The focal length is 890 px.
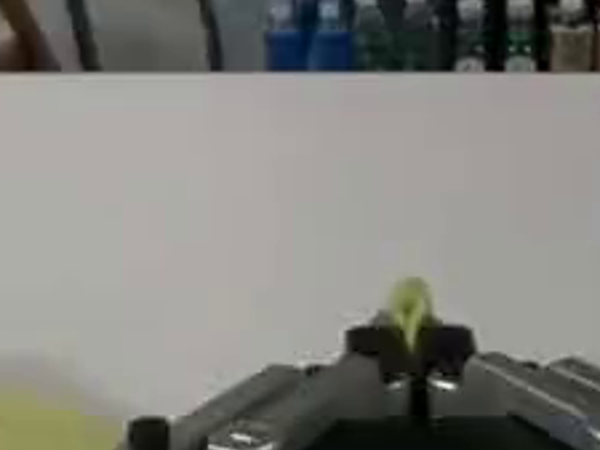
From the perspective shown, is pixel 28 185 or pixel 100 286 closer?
pixel 100 286

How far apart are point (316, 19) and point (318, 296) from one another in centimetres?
104.8

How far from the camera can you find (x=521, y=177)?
1.408 ft

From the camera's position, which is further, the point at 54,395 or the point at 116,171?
the point at 116,171

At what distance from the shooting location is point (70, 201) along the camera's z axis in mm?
469

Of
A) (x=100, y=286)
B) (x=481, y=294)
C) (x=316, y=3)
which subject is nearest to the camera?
(x=481, y=294)

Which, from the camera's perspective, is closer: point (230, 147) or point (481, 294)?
point (481, 294)

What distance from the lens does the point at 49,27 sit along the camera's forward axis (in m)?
2.153

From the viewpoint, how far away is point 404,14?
1.283 metres

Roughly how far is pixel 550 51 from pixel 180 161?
89.4cm

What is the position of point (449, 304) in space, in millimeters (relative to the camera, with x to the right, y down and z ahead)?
(61, 32, 357)

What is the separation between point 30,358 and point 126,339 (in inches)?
1.48

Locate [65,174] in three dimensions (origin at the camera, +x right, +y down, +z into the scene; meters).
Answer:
(-0.126, -0.028, 0.493)

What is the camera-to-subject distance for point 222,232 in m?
0.425

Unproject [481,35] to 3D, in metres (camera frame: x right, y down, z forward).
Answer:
(0.265, -0.275, 1.253)

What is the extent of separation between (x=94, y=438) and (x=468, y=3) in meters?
1.063

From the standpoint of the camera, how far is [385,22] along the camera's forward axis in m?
1.283

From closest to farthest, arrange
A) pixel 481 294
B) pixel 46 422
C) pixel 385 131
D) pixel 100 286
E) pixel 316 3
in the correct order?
pixel 46 422
pixel 481 294
pixel 100 286
pixel 385 131
pixel 316 3

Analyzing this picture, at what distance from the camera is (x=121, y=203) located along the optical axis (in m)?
0.459

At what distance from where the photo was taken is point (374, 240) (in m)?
0.401

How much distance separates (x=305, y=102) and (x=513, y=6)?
0.794m

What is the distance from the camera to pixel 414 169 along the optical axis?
17.65 inches

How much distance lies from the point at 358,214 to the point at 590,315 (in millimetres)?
126
